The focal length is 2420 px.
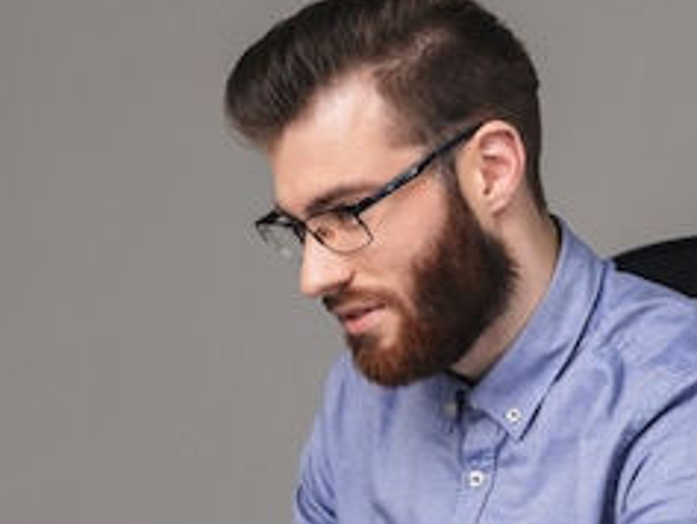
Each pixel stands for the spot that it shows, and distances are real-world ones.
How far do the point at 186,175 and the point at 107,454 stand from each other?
1.48 ft

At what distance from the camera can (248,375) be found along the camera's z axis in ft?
12.1

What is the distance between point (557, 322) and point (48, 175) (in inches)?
72.3

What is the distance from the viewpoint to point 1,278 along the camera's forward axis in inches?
150

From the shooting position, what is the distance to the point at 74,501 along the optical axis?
375 centimetres

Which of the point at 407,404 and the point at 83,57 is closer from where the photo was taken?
the point at 407,404

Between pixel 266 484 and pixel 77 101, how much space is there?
0.67 meters

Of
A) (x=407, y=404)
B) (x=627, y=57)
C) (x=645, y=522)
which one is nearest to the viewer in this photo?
(x=645, y=522)

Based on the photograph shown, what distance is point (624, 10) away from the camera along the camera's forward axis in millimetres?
3548

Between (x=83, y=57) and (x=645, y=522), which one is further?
(x=83, y=57)

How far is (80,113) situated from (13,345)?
0.38 m

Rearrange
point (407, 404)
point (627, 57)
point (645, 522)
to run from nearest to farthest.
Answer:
point (645, 522)
point (407, 404)
point (627, 57)

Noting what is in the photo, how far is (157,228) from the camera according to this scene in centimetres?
374

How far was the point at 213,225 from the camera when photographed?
372 centimetres

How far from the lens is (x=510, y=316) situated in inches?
83.5

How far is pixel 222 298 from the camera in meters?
3.70

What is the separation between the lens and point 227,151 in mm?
3734

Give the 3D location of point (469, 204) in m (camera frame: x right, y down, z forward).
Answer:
(0.11, -0.05, 2.13)

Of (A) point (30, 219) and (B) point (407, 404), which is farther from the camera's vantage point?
(A) point (30, 219)

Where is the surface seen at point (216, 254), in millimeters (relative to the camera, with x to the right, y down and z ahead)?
(-203, -11, 3714)

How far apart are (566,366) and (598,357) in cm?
3

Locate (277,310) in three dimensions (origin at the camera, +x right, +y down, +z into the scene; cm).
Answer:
(-11, 7, 368)

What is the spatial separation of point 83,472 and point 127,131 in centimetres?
54
